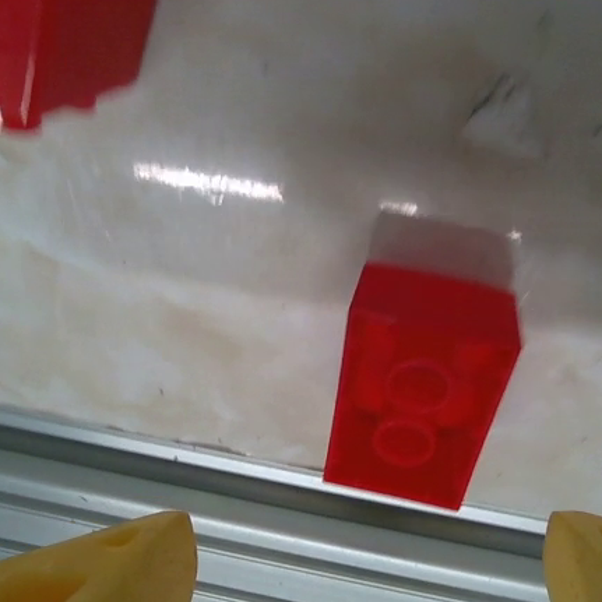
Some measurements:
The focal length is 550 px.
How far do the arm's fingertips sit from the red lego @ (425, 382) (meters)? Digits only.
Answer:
0.030
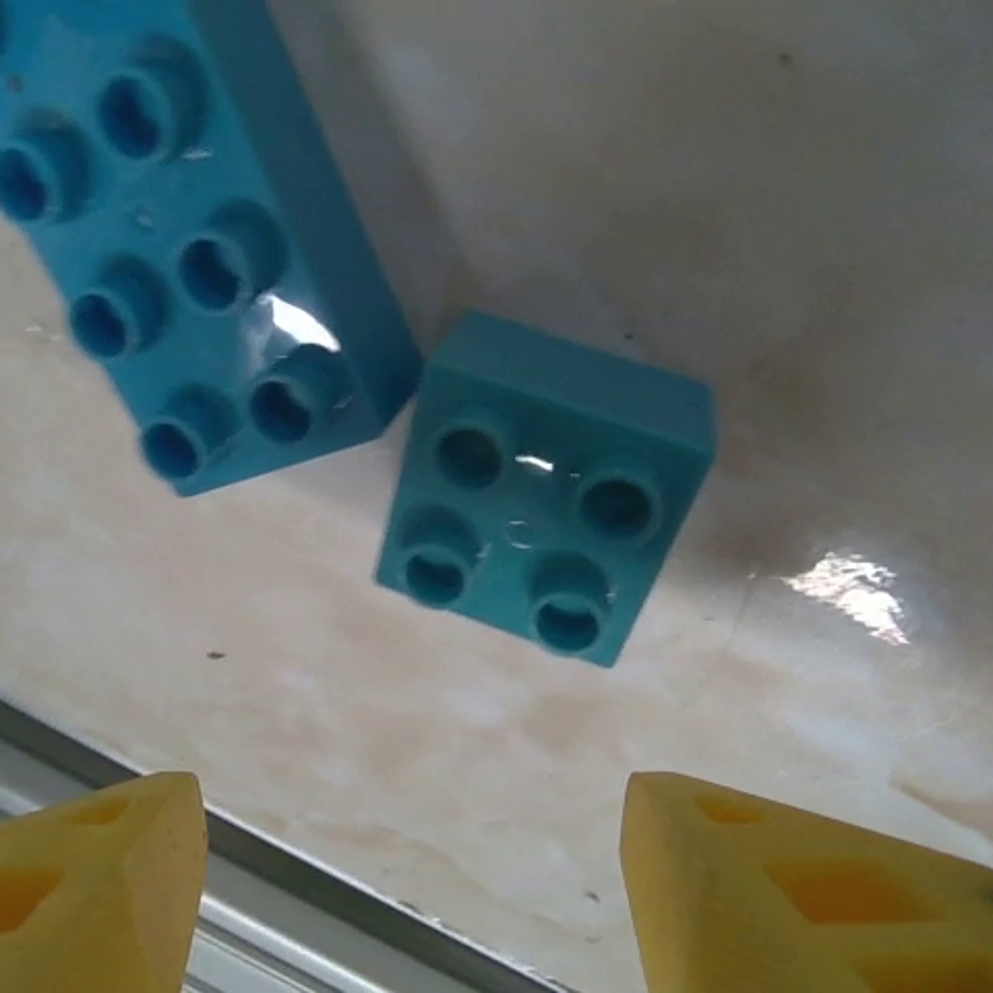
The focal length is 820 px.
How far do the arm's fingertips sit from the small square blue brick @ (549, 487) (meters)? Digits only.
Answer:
0.040
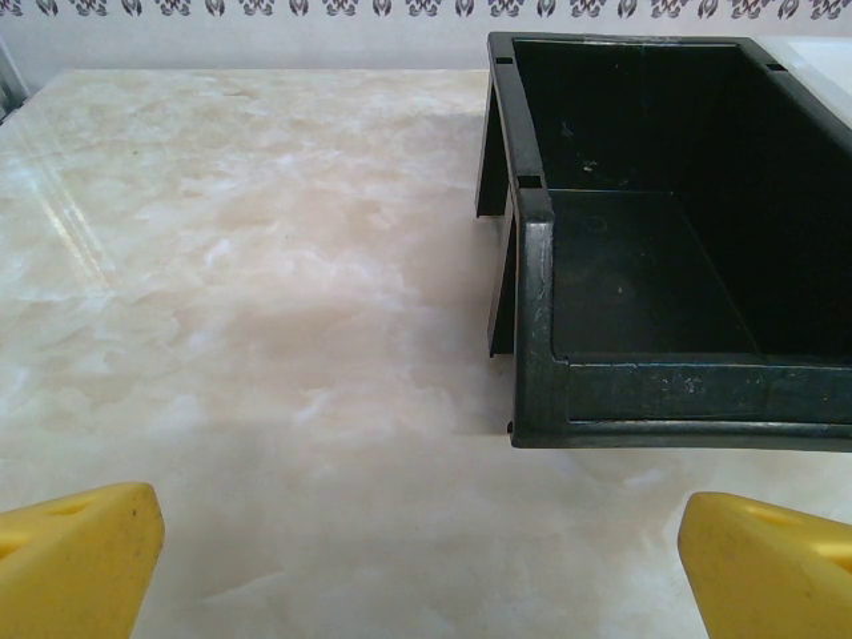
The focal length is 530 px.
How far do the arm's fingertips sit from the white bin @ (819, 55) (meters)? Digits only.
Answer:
0.278
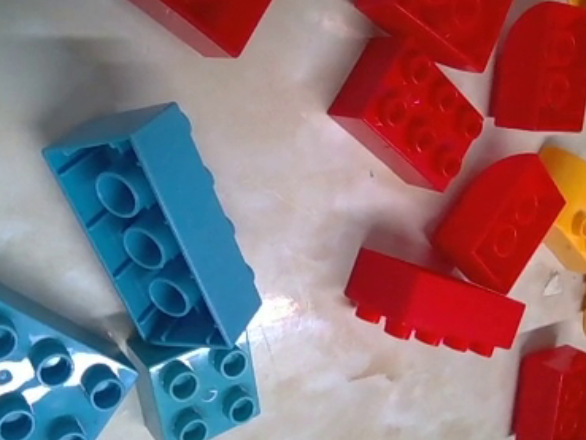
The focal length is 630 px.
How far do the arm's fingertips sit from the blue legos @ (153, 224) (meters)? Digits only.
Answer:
0.080
